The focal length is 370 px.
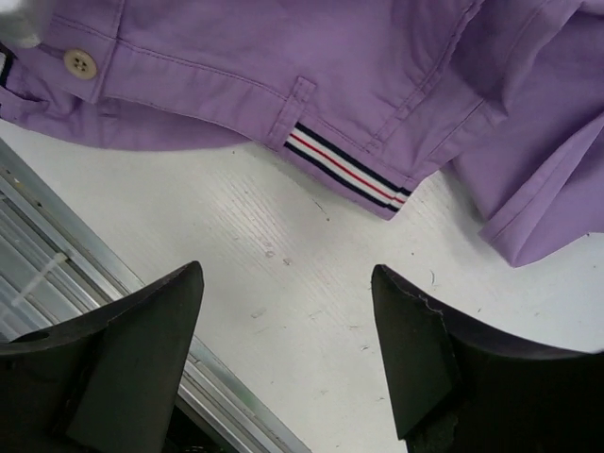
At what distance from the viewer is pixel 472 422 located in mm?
65

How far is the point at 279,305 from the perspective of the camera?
0.307m

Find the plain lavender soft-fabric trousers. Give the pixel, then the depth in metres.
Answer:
(284, 48), 0.221 metres

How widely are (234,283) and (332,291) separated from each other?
0.081 m

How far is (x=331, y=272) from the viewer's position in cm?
29.8

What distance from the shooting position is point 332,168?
255 millimetres

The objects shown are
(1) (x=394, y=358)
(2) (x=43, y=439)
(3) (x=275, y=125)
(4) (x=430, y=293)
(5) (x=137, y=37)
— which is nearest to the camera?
(2) (x=43, y=439)

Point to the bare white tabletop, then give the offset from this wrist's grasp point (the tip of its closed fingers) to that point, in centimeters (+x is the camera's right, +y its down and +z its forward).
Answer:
(311,312), offset (1.4, 5.0, 15.8)

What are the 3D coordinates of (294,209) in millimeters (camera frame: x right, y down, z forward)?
(-6, -18, 288)

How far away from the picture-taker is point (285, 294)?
1.000ft

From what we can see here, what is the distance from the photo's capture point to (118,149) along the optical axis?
0.939 feet

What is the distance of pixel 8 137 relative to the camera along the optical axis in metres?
0.290

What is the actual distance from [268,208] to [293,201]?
20mm

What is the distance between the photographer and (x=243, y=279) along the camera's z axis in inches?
11.97

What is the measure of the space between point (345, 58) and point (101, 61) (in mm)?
137

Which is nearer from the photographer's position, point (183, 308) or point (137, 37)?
point (183, 308)

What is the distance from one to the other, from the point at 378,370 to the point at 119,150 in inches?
10.95

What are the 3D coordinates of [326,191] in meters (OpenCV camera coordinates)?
(0.018, -0.031, 0.284)

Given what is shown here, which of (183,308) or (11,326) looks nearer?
(183,308)
